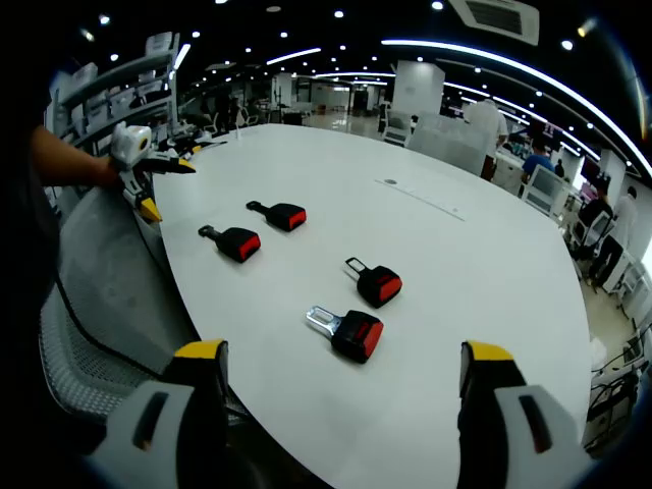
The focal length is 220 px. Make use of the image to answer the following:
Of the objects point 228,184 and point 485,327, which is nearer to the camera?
point 485,327

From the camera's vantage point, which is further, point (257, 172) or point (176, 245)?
point (257, 172)

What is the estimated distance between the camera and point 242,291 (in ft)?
0.907

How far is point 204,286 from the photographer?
273 mm

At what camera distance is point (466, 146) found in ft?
2.875

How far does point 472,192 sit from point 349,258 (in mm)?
671

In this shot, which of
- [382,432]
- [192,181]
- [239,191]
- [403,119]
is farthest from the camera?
[403,119]

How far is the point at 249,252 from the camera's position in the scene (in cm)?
32.0

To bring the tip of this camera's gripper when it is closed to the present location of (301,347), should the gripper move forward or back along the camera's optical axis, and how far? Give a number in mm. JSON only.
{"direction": "forward", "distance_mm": 100}

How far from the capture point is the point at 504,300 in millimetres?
298

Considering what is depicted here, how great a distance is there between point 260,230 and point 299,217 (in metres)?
0.077

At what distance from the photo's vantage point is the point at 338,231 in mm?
403

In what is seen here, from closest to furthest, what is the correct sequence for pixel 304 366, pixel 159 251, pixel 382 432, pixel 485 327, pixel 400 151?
pixel 382 432, pixel 304 366, pixel 485 327, pixel 159 251, pixel 400 151

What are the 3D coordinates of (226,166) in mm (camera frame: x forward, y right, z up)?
(663, -382, 299)

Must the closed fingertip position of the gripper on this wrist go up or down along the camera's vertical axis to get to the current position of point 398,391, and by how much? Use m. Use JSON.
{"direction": "down", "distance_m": 0.092}

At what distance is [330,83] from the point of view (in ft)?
16.025

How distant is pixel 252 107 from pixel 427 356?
5.462m

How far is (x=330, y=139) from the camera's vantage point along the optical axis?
1.079m

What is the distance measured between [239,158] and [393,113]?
280.1cm

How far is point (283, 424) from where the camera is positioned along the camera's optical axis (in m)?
0.156

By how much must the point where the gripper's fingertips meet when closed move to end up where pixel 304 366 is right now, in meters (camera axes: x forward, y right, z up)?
(0.083, -0.036, -0.064)

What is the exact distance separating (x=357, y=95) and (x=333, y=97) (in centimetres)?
69.6

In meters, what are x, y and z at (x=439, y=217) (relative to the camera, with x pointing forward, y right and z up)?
(0.495, 0.267, 0.083)

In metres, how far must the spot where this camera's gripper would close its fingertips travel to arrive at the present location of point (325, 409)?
0.109

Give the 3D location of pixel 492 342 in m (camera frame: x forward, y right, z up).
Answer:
(0.234, 0.235, -0.137)

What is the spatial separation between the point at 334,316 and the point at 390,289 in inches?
3.23

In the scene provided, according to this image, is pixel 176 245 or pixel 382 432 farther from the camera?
pixel 176 245
